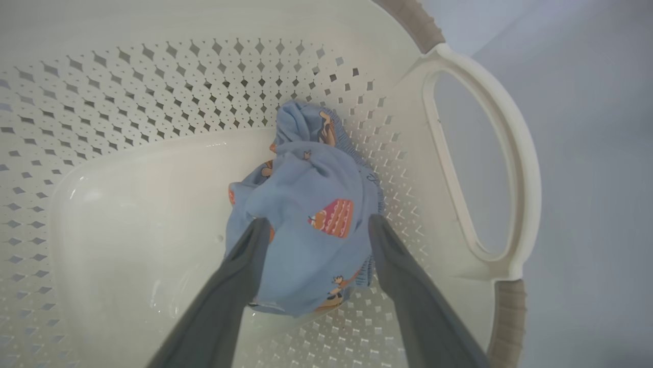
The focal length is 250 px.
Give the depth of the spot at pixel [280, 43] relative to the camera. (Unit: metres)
That's 0.15 metres.
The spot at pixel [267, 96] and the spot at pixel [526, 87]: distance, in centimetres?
I get 35 centimetres.
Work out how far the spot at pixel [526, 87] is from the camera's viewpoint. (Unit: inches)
I'd say 13 inches.
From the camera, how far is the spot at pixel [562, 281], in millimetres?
266 millimetres or so.
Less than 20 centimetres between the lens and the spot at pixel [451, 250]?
Yep
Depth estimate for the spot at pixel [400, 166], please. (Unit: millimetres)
Approximately 146 millimetres.
